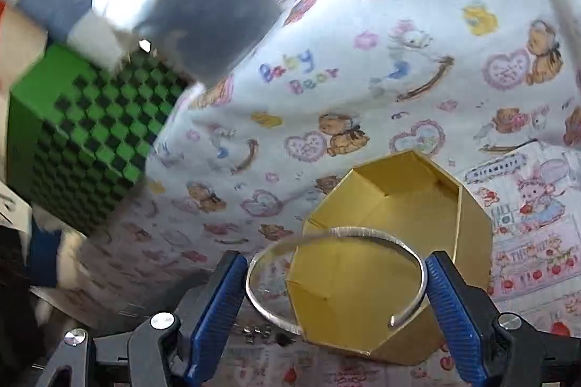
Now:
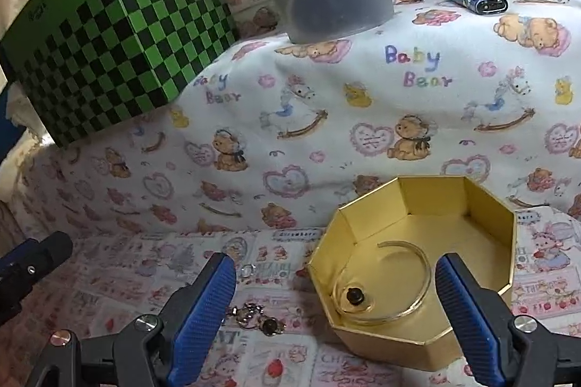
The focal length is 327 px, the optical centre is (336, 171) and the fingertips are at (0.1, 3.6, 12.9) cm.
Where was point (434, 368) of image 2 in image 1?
[414, 362]
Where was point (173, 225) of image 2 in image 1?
[206, 262]
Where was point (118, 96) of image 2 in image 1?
[101, 191]
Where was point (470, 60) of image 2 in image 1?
[342, 41]
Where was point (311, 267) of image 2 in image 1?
[291, 281]
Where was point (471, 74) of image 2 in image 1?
[352, 54]
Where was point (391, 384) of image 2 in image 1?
[378, 381]
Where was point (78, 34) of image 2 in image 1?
[49, 161]
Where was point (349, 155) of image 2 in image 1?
[297, 167]
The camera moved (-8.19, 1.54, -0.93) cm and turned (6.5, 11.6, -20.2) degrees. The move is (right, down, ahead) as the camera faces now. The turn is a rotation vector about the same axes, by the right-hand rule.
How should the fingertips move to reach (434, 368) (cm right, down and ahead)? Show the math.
Match in image 1: (414, 362)
Lens distortion: too large to triangulate
Depth ~ 14.5 cm
Right of the camera ~ 5.2 cm
Down from the camera ~ 10.5 cm
Offset = (right, down, depth) - fingertips = (5.2, 10.5, 14.5) - (0.1, 3.6, 12.9) = (5.1, 6.9, 1.6) cm
Between the fingers? no
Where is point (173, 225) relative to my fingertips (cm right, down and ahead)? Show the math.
Match in image 1: (206, 262)
Lens distortion: large, but it mostly cancels out here
Corrected for the turn = (206, 262) rotated by (-6.5, -11.6, 20.2) degrees = (81, 244)
Disparity in x = 81 - 173 = -92 px
Pixels from centre = 81 - 336 = -255 px
Depth = (focal length * move right - pixels from centre * move ahead) / disparity = (327 * (-8.19) - (-255) * (-0.93)) / (-92) = (-2678.13 - 237.15) / (-92) = -2915.28 / (-92) = 31.7 cm
Right of the camera ~ -17.6 cm
Down from the camera ~ 5.9 cm
Offset = (right, down, depth) - fingertips = (-17.6, 5.9, 31.7) - (0.1, 3.6, 12.9) = (-17.7, 2.3, 18.8) cm
Between the fingers? no
